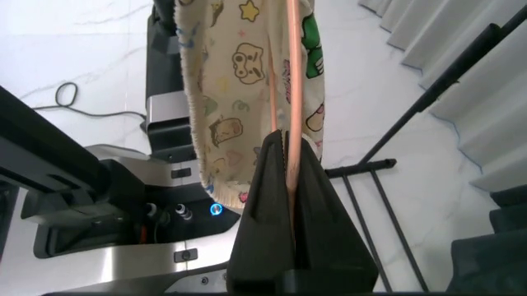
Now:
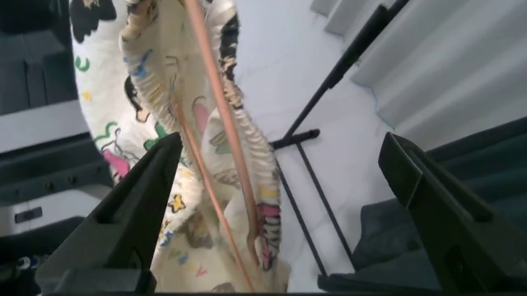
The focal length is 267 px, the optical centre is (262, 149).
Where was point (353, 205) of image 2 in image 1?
[433, 243]
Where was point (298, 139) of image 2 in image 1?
[373, 166]
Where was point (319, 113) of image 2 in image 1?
[395, 145]
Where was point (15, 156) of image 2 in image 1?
[174, 125]
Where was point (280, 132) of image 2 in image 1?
[354, 159]
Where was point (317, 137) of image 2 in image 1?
[393, 167]
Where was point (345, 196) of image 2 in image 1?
[423, 233]
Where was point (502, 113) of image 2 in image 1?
out of view
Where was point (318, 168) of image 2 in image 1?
[393, 199]
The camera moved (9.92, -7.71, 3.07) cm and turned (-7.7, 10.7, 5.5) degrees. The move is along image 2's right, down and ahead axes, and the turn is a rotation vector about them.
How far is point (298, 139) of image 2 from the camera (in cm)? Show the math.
Match in image 1: (373, 166)
Lens distortion: small
With the camera's turn undone = (373, 166) rotated by (7.7, -10.7, -5.5) degrees = (318, 122)
Parallax in x = 318 - 298 = 20 px
Pixels from centre = 318 - 262 = 56 px
Depth = (focal length * move right - pixels from centre * move ahead) / parallax = (267 * 9.92 - 56 * 3.07) / 20 = (2648.64 - 171.92) / 20 = 2476.72 / 20 = 123.8 cm
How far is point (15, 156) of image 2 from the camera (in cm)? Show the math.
Match in image 1: (174, 125)
Lens distortion: too large to triangulate
Depth by eye: about 31.8 cm
